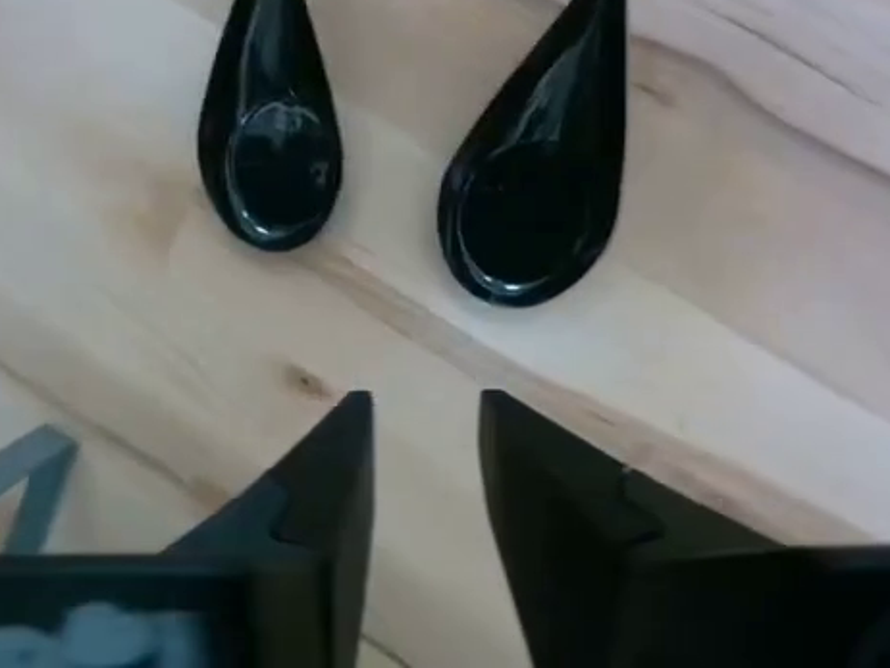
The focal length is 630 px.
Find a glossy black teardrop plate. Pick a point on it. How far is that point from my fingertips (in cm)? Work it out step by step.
Where the fingertips would meet: at (440, 423), depth ≈ 10.9 cm
Glossy black teardrop plate: at (270, 135), depth ≈ 19.3 cm
Ahead = object depth - fingertip depth = 19.3 - 10.9 = 8.4 cm
Right of the fingertips ≈ -4.4 cm
Down from the fingertips ≈ -7.5 cm
Straight-line distance = √(ahead² + right² + down²) = √(8.4² + (-4.4)² + (-7.5)²) = 12.1 cm
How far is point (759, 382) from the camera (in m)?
0.185
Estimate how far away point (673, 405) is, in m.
0.194
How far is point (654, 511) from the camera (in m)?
0.066
